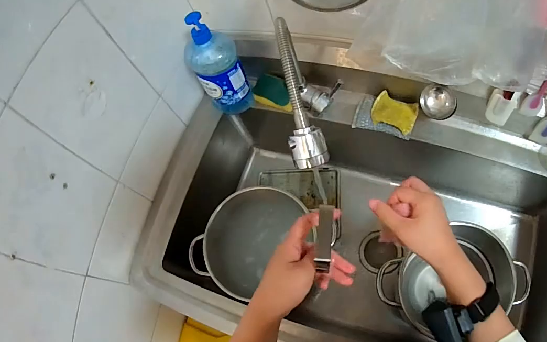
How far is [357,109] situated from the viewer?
65.6 cm

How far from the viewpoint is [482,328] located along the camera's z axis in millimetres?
273

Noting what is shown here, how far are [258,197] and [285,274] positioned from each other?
33.8 centimetres

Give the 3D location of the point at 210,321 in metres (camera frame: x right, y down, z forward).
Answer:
(-0.130, 0.283, 0.564)

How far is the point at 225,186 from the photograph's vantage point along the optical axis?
0.877 meters

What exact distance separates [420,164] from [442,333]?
497 millimetres

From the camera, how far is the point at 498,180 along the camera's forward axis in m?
0.599

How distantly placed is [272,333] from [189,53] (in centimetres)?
52.5

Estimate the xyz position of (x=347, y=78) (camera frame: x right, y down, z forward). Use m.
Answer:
(0.155, -0.204, 0.669)

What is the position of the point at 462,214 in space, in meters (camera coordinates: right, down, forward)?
(0.475, 0.104, 0.709)

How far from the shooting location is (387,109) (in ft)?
2.027

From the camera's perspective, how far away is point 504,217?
68.1cm

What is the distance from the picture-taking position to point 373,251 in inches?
30.55

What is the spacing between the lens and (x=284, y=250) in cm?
34.0

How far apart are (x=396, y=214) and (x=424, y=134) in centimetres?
31.6

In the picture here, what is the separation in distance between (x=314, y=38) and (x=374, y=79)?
15.5 centimetres

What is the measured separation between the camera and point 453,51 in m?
0.366

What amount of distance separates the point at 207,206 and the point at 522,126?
0.774 m
